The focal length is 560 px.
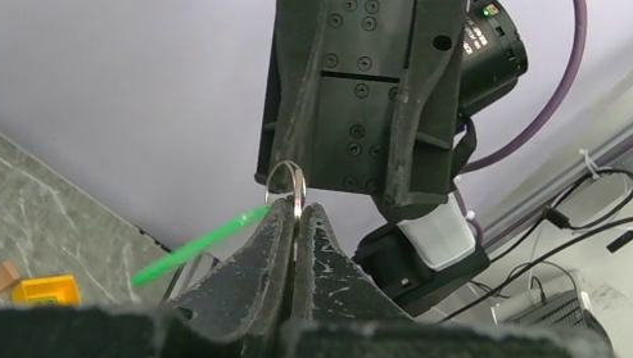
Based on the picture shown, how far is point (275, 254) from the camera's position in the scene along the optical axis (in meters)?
0.104

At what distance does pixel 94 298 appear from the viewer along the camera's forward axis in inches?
29.45

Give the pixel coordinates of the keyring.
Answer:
[289, 181]

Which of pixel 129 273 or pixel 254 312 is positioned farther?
pixel 129 273

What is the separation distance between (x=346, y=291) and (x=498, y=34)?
0.871 ft

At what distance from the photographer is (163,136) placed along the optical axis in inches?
32.75

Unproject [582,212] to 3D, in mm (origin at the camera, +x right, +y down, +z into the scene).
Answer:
(334, 42, 691)

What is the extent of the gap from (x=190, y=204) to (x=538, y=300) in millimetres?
545

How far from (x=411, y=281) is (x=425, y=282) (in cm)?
1.4

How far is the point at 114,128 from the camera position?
0.834 meters

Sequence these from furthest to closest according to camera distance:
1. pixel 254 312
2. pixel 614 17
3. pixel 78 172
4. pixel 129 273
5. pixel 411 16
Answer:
1. pixel 78 172
2. pixel 129 273
3. pixel 614 17
4. pixel 411 16
5. pixel 254 312

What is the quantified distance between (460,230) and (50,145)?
64.5 cm

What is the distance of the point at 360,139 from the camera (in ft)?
0.761

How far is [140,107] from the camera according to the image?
0.809 meters

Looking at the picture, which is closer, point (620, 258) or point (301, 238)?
point (301, 238)

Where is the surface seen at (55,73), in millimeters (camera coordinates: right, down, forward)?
(-376, -153, 795)

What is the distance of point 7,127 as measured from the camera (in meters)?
0.831

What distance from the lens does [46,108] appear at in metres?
0.828
